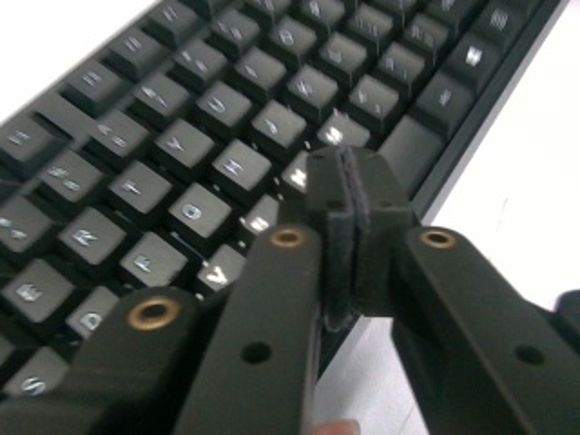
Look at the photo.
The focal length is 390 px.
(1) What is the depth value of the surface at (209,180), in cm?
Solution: 12.4
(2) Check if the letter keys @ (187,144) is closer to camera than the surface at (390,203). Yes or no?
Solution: no
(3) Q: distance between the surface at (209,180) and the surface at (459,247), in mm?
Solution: 79
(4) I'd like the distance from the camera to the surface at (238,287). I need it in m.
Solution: 0.065
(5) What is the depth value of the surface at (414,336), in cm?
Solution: 7.5
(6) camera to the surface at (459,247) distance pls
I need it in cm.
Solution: 7.3
